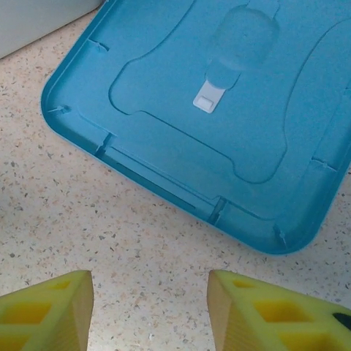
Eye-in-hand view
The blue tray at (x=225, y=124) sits 181 mm from the gripper's fingertips.
